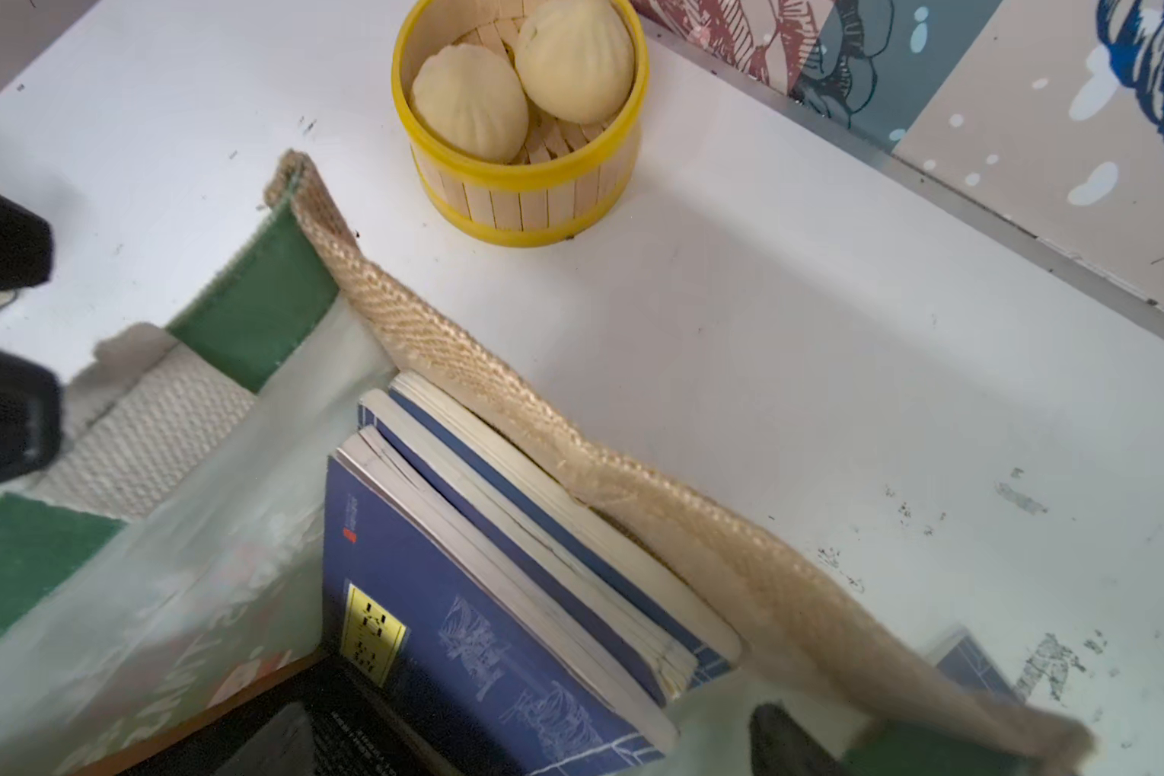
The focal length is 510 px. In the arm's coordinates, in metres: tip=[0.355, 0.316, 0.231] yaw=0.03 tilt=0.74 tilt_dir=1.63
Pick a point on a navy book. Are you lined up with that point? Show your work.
Navy book: pixel (487, 694)
Going straight down, the gripper lands at: (541, 676)
Gap right in the picture ≈ -0.022 m
Gap up in the picture ≈ -0.012 m
Picture right, in the arm's axes = (cos(yaw), sin(yaw)) = (cos(0.03), sin(0.03)) = (1.000, 0.030)
Picture up, in the arm's axes = (-sin(yaw), cos(yaw)) = (-0.030, 1.000)
Move = gap right · picture right + gap up · picture up = -0.022 · (1.000, 0.030) + (-0.012) · (-0.030, 1.000) = (-0.022, -0.013) m
Goal = tip + move = (0.355, 0.316) + (-0.022, -0.013) = (0.333, 0.303) m
Distance to move = √((-0.022)² + (-0.013)²) = 0.026 m
Lined up (within 0.02 m)? 0.026 ≥ 0.02, so no
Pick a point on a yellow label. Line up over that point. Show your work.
Yellow label: pixel (371, 627)
Going straight down, the gripper lands at: (541, 676)
Gap right in the picture ≈ -0.081 m
Gap up in the picture ≈ 0.009 m
Picture right, in the arm's axes = (cos(yaw), sin(yaw)) = (cos(0.03), sin(0.03)) = (1.000, 0.030)
Picture up, in the arm's axes = (-sin(yaw), cos(yaw)) = (-0.030, 1.000)
Move = gap right · picture right + gap up · picture up = -0.081 · (1.000, 0.030) + 0.009 · (-0.030, 1.000) = (-0.081, 0.007) m
Goal = tip + move = (0.355, 0.316) + (-0.081, 0.007) = (0.274, 0.323) m
Distance to move = √((-0.081)² + 0.007²) = 0.081 m
Lined up to begin with (within 0.02 m)? 0.081 ≥ 0.02, so no
